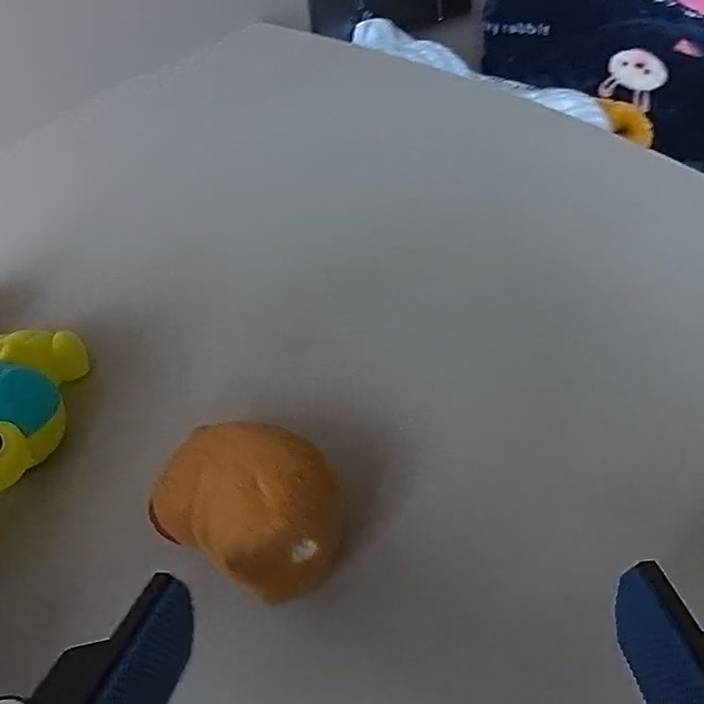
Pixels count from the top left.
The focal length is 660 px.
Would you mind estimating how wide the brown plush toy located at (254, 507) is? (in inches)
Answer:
approx. 1.8 in
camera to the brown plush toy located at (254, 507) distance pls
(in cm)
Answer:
approx. 13.0 cm
